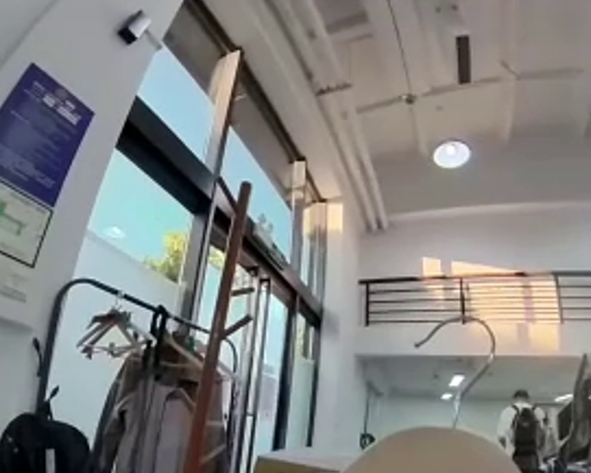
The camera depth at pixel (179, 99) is 253 cm.
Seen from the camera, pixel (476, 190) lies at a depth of 580 cm.
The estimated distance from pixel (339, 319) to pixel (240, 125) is 274 cm.
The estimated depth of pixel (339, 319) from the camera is 451 cm.
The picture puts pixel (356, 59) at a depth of 433 cm.
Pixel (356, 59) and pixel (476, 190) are 306 cm apart.
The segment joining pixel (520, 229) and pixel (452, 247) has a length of 127 cm.
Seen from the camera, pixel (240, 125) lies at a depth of 342 cm.
